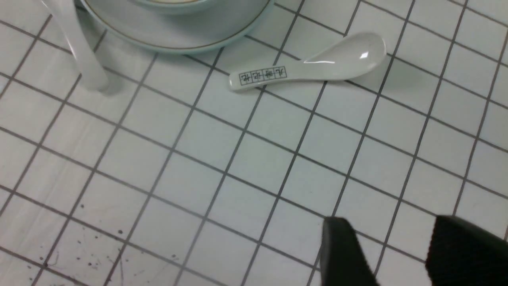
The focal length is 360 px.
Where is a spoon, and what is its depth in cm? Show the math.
Pixel: (353, 57)
Edges: (260, 85), (385, 45)
Size in pixels = √((385 - 260)² + (85 - 45)²) = 131 px
True size ≈ 10.9 cm
Distance from the camera = focal length × true size / size in pixels = 360 × 10.9 / 131 = 30.0 cm
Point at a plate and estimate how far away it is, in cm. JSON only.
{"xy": [195, 33], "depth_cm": 30.7}
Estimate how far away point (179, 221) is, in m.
0.288
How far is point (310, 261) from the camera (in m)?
0.292
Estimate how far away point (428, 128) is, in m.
0.324
